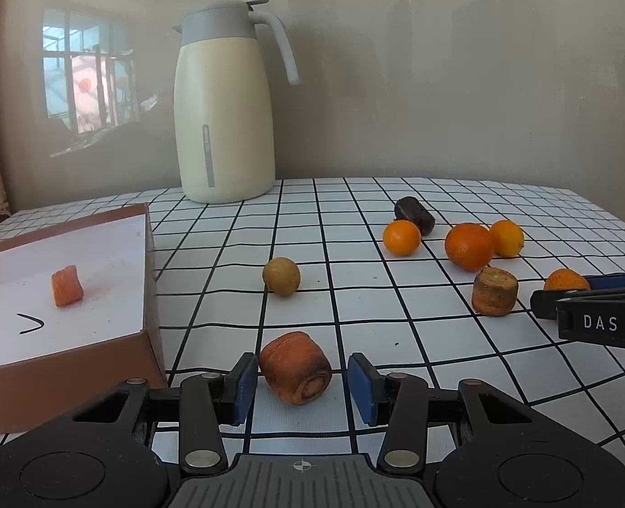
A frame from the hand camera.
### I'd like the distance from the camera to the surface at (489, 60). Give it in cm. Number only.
46.3

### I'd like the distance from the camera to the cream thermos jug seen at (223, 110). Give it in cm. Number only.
37.5

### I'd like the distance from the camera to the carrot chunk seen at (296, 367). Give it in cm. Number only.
13.8

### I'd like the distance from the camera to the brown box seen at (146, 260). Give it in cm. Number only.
19.6

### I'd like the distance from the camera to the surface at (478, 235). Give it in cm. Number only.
24.8

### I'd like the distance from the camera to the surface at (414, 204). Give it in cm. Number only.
32.0

